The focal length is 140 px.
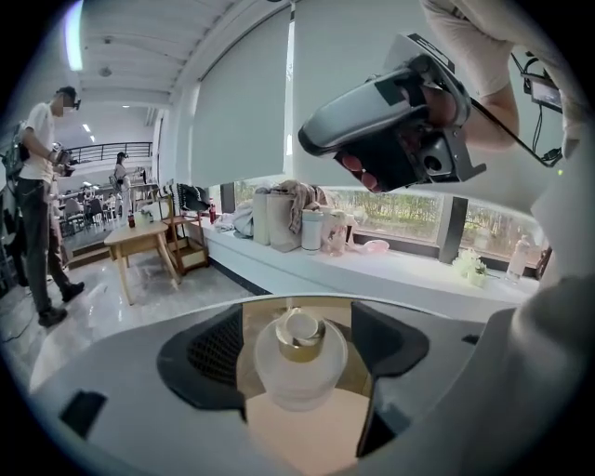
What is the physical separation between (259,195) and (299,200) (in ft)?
0.620

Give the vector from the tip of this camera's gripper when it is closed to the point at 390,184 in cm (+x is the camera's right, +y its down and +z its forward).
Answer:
(8.7, -10.7, 1.5)

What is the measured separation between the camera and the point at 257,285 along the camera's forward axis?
0.821 metres

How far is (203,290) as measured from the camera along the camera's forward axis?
867 millimetres

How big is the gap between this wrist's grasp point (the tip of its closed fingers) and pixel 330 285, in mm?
451

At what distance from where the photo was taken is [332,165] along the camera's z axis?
636 millimetres

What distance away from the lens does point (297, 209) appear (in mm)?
555

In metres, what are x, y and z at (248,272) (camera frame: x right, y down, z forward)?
(-0.314, 0.233, 0.840)

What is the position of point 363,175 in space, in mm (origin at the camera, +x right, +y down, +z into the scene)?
(63, -60, 124)

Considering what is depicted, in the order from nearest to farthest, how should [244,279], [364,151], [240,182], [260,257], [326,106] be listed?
[326,106], [364,151], [260,257], [244,279], [240,182]

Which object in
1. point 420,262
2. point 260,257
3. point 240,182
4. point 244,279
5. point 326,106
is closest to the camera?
point 326,106

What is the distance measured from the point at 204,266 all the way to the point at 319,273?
118.6cm

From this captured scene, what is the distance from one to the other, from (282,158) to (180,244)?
5.287 feet

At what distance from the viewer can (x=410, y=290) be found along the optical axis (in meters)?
0.366

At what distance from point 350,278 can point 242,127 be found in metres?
1.228

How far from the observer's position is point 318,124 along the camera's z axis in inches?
3.49

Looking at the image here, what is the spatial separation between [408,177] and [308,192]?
52.8 cm

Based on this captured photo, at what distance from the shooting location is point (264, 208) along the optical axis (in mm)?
620

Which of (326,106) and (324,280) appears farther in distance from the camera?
(324,280)

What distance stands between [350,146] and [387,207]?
0.723 meters

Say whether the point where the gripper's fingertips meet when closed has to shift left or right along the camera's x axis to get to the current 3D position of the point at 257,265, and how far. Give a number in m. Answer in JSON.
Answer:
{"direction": "left", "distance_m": 0.242}

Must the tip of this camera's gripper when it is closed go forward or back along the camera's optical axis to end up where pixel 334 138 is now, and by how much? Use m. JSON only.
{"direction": "back", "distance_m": 0.019}

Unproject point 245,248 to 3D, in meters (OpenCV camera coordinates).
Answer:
(-0.302, 0.073, 0.773)

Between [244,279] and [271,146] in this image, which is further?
[244,279]

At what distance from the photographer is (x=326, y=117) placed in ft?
0.279

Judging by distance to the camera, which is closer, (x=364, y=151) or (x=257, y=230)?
(x=364, y=151)

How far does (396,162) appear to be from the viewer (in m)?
0.110
